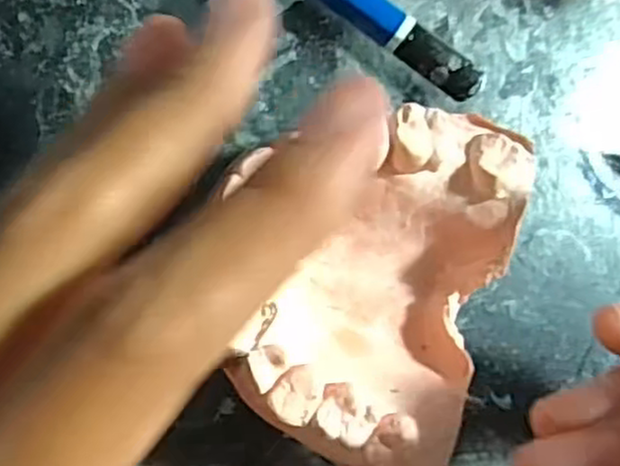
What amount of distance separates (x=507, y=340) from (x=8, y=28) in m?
0.121

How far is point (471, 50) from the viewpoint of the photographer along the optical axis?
0.158 m

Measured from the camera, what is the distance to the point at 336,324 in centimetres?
14.1

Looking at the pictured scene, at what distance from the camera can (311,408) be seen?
120 mm

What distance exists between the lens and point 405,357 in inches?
5.57

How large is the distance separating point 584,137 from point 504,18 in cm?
3.0

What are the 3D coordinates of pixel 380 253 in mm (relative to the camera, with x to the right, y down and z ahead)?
(13, 5, 145)

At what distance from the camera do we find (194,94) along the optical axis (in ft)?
0.316

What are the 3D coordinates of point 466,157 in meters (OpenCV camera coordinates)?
(0.027, -0.013, 0.137)

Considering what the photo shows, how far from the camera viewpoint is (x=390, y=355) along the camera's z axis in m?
0.141

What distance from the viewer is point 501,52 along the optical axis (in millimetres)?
160

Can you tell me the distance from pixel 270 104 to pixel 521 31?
0.054 m

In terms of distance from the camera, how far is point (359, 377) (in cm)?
12.9

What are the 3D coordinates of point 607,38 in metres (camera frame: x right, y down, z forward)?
(0.059, -0.039, 0.166)

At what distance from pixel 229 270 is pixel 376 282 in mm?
69

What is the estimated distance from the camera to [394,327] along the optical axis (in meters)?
0.144
